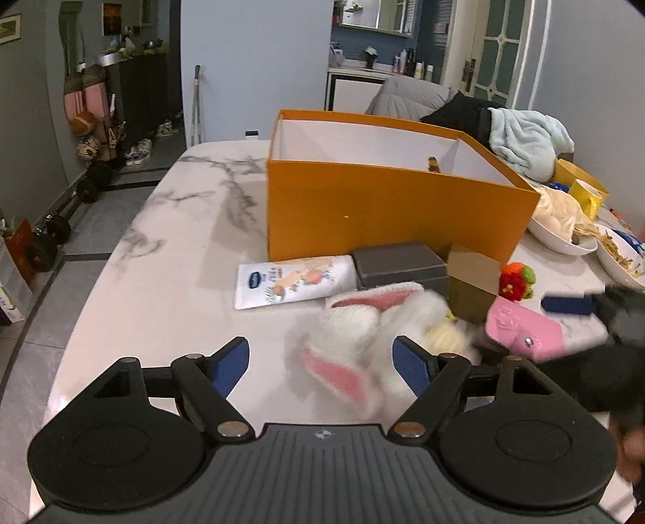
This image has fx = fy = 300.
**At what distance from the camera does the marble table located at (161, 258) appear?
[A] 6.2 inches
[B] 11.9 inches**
B

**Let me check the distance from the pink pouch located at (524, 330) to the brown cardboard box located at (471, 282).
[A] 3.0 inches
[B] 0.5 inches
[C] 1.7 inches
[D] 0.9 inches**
A

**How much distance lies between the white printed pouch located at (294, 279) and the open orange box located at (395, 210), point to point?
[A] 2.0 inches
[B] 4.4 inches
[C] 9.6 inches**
B

